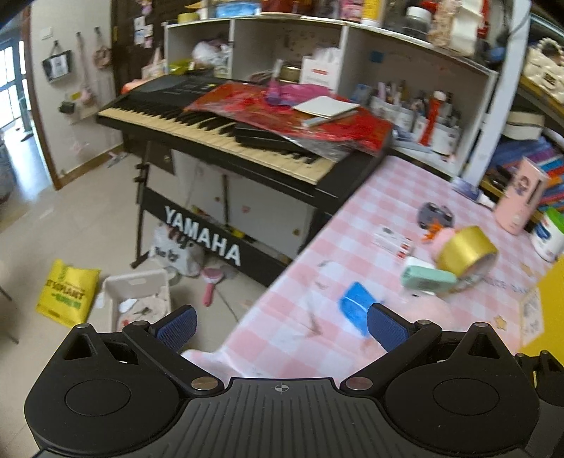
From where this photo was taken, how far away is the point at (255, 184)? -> It's about 100.8 centimeters away.
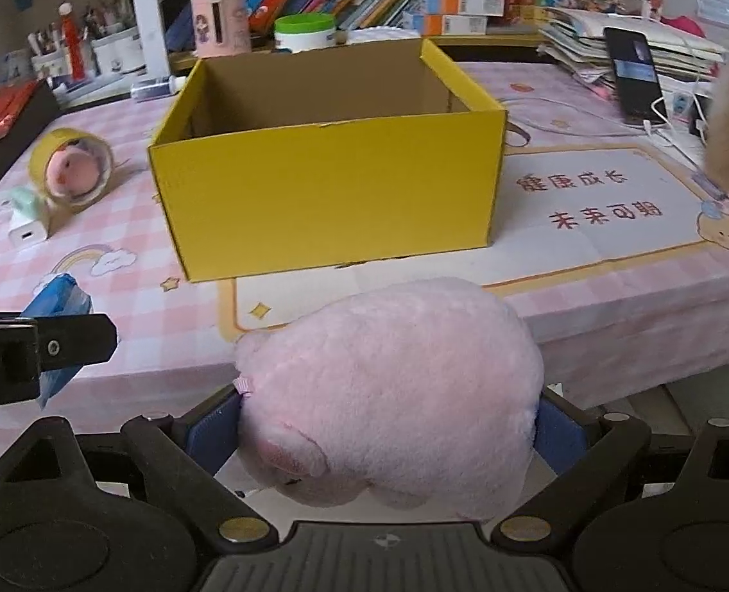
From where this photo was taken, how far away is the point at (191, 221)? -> It's about 31.7 centimeters away.
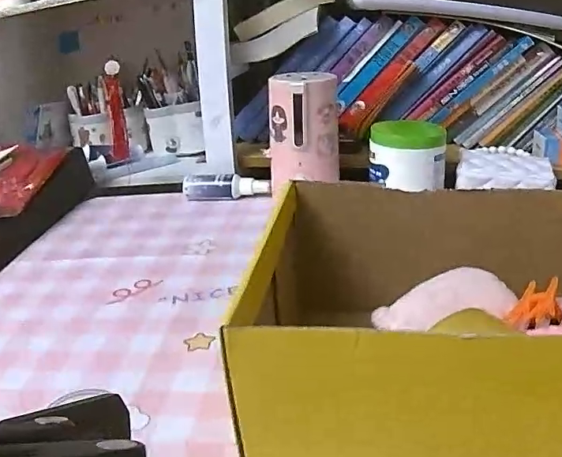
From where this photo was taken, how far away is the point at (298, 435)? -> It's about 30.2 centimeters away.
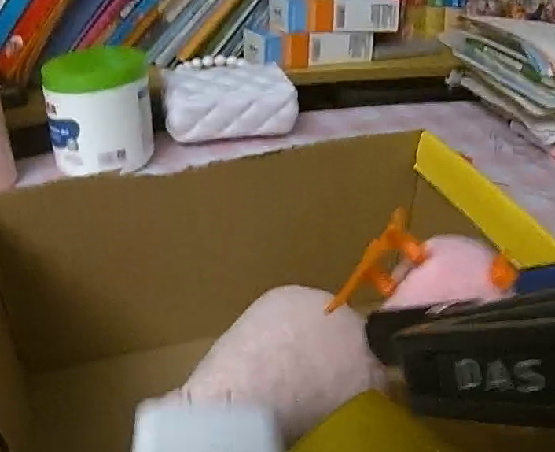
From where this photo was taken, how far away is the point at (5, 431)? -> It's about 20.3 centimeters away.
